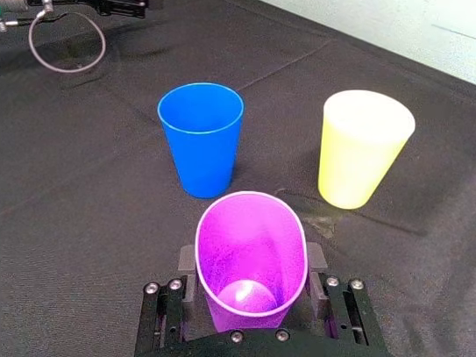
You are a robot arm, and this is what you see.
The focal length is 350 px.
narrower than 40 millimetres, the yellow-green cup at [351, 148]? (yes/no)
No
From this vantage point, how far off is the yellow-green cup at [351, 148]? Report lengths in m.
0.24
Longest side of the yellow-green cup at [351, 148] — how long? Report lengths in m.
0.09
